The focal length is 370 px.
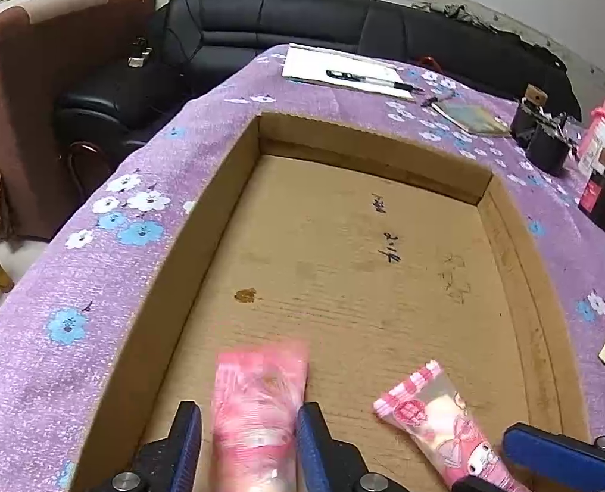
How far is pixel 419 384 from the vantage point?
0.493 ft

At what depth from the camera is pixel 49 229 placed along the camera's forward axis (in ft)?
3.76

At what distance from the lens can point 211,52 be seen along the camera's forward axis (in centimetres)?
131.6

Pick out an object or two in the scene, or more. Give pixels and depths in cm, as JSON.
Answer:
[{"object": "black sofa", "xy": [342, 30], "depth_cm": 126.0}, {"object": "small brown stain", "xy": [245, 295], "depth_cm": 18.8}, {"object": "pink snack packet", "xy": [259, 453], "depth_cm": 9.8}, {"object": "pen", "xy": [342, 74], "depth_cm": 50.3}, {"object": "brown armchair", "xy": [39, 72], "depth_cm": 86.8}]

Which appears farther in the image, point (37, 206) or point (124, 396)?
point (37, 206)

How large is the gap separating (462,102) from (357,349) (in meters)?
0.52

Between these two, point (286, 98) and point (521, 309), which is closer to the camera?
point (521, 309)

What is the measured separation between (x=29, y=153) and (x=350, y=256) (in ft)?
4.02

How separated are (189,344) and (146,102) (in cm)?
118.7

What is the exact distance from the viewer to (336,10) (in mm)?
1231

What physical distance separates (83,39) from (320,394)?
56.38 inches

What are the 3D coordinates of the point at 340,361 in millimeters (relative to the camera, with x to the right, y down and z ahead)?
(19, 54, 166)

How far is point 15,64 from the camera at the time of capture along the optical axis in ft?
2.48

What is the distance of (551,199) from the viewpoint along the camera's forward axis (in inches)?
13.77

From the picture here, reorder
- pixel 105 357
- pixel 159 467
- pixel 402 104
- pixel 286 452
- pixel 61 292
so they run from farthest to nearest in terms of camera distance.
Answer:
1. pixel 402 104
2. pixel 61 292
3. pixel 105 357
4. pixel 286 452
5. pixel 159 467

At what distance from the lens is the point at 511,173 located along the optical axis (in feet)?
1.23

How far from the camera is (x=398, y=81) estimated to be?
0.55 metres

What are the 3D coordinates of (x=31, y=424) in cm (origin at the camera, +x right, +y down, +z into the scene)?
(-11.7, 7.3, 11.2)
